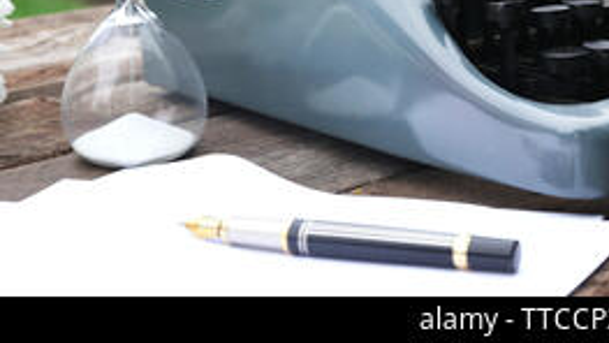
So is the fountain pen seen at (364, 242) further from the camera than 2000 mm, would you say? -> No.
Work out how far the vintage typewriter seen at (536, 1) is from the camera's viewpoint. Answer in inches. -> 31.9 in.
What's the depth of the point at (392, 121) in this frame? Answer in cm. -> 82.2 cm.
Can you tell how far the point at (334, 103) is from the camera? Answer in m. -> 0.851 m.
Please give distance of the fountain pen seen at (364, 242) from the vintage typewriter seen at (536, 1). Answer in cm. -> 14.4 cm.
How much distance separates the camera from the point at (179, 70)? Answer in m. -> 0.837 m.
